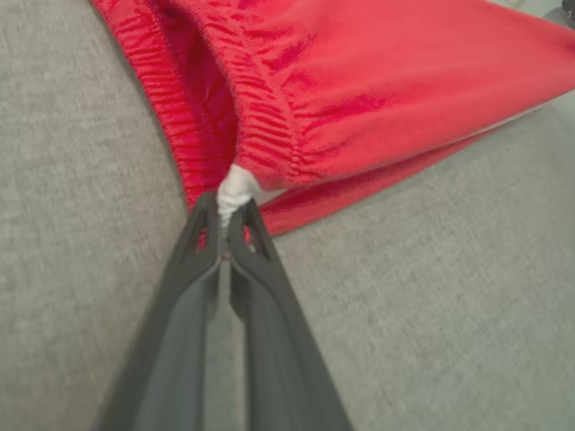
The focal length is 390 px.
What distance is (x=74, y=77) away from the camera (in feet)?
0.368

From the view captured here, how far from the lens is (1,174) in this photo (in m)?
0.088

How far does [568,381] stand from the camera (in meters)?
0.186

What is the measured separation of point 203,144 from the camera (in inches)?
4.83

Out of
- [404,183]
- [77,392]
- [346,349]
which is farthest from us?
[404,183]

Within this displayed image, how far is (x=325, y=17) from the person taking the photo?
0.192 metres

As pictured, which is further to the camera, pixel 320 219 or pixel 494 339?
pixel 494 339

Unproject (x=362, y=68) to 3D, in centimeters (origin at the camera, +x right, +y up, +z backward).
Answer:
(3.4, 6.8, -18.3)

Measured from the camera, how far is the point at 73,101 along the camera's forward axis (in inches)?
4.25

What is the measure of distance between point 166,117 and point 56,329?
0.072 meters

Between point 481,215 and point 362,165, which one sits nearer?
point 362,165

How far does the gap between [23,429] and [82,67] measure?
0.103 metres

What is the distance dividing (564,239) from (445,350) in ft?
0.434

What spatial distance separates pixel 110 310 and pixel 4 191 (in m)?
0.041

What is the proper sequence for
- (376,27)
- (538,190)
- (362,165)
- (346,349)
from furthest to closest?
(538,190)
(376,27)
(362,165)
(346,349)

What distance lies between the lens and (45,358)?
7.9 centimetres

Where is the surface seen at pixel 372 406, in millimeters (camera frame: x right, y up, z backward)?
(24, -55, -123)

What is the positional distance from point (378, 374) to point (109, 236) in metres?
0.090

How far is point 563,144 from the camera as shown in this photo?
307mm

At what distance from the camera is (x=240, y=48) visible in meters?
0.133

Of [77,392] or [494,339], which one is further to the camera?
[494,339]

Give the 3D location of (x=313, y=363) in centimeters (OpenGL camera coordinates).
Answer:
(0.4, -2.3, -6.4)

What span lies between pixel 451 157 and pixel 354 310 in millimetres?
112
